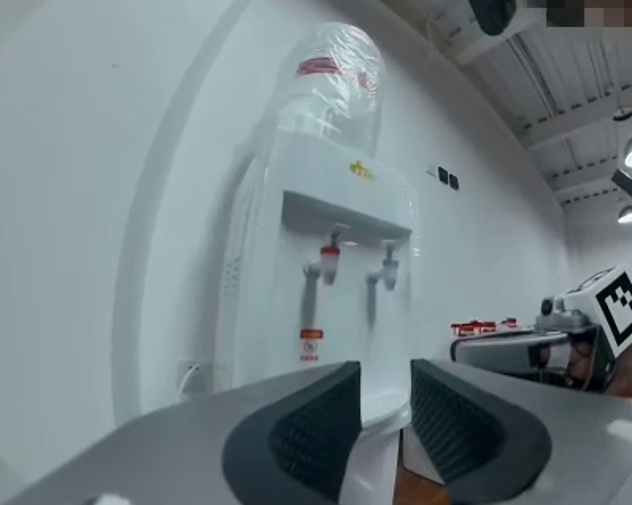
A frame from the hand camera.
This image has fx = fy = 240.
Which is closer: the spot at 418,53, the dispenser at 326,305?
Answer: dispenser at 326,305
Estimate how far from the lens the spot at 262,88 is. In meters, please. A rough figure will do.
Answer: 0.8
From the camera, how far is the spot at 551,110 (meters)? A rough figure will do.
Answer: 2.1
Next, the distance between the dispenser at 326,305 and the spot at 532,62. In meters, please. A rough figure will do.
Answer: 3.4
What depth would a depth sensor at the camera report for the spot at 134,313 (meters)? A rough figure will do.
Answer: 0.6
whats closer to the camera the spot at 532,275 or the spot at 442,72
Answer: spot at 442,72
